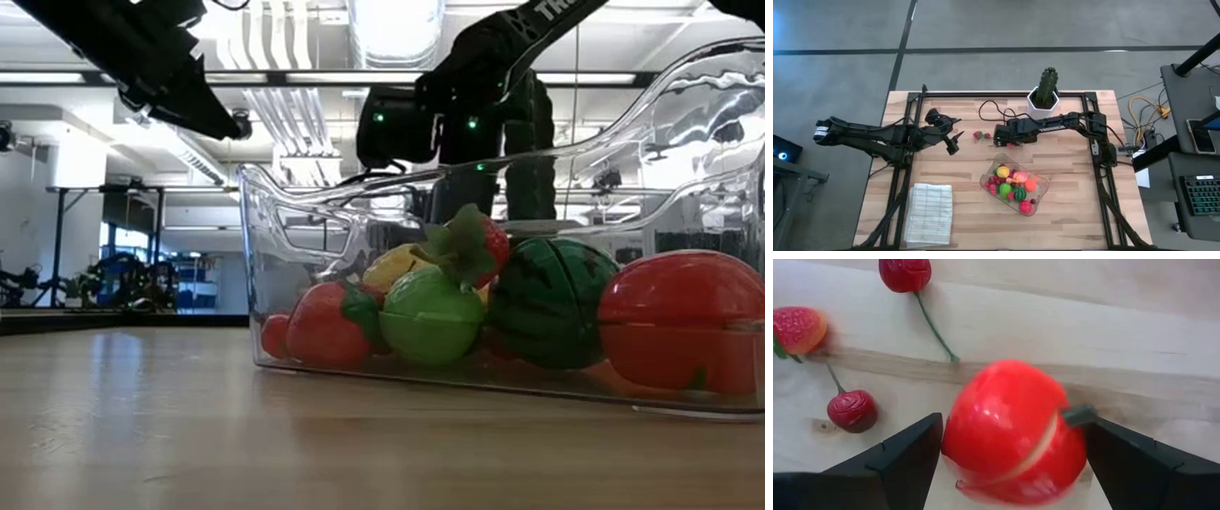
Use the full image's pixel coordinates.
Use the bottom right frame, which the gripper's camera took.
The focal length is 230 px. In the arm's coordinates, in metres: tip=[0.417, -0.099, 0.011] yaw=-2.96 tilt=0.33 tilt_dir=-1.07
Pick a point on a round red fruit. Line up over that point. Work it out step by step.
Round red fruit: at (1010, 433)
Where the gripper would land: (1017, 421)
Offset right in the picture ~ -0.003 m
Offset up in the picture ~ 0.003 m
Picture right, in the arm's axes = (cos(yaw), sin(yaw)) = (cos(-2.96), sin(-2.96)) = (-0.984, -0.181)
Picture up, in the arm's axes = (-sin(yaw), cos(yaw)) = (0.181, -0.984)
Move = offset right * picture right + offset up * picture up = -0.003 * (-0.984, -0.181) + 0.003 * (0.181, -0.984) = (0.003, -0.002) m
Goal = tip + move = (0.417, -0.099) + (0.003, -0.002) = (0.420, -0.101) m
Length of the move = sqrt(0.003**2 + (-0.002)**2) = 0.004 m
Lined up before moving (within 0.02 m)? 0.004 < 0.02, so yes
